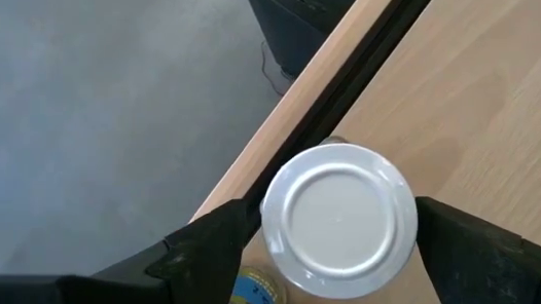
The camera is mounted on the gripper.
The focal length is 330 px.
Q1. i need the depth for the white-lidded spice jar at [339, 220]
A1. 9.0 centimetres.

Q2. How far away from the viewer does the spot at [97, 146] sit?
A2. 115.0 centimetres.

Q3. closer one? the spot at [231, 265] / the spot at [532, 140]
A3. The spot at [231, 265].

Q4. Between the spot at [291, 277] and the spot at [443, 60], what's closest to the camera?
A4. The spot at [291, 277].

